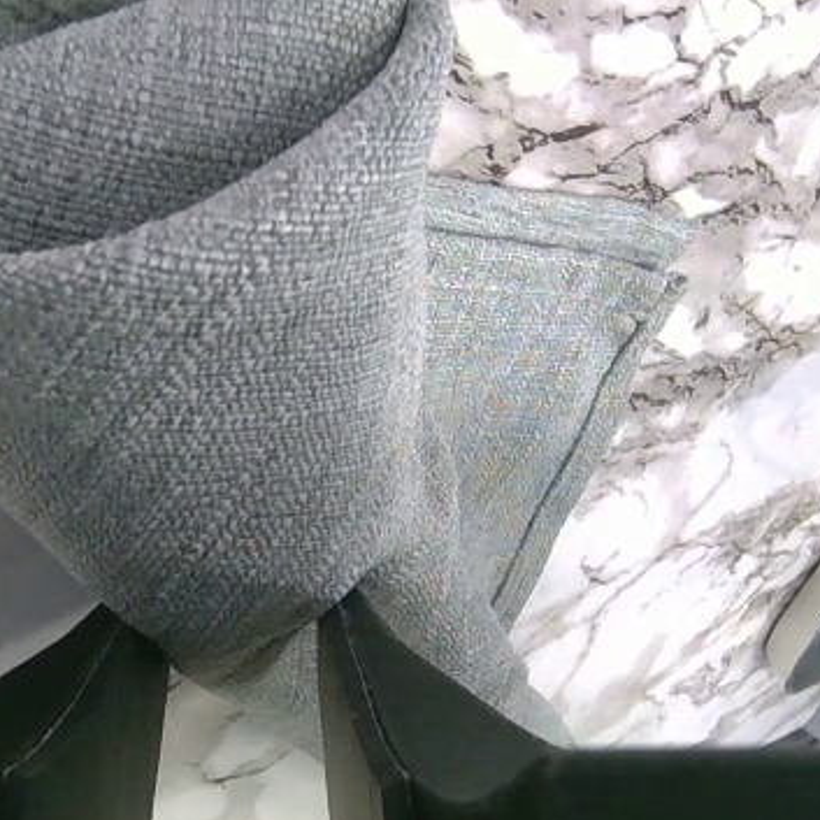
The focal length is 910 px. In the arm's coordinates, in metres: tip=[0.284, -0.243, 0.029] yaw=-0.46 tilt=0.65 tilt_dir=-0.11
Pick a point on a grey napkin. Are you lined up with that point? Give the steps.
Grey napkin: pixel (265, 370)
Spot straight below the gripper: (241, 588)
Gap right in the picture ≈ -0.008 m (measured in the arm's xy plane; from this camera angle, the point appears right of the landing spot)
Gap up in the picture ≈ 0.055 m
Picture right, in the arm's axes = (cos(yaw), sin(yaw)) = (cos(-0.46), sin(-0.46)) = (0.896, -0.444)
Picture up, in the arm's axes = (-sin(yaw), cos(yaw)) = (0.444, 0.896)
Move = gap right × picture right + gap up × picture up = -0.008 × (0.896, -0.444) + 0.055 × (0.444, 0.896) = (0.017, 0.053) m
Target = tip + move = (0.284, -0.243) + (0.017, 0.053) = (0.301, -0.190) m
Distance to move = √(0.017² + 0.053²) = 0.056 m
Lined up (within 0.02 m)? 0.056 ≥ 0.02, so no
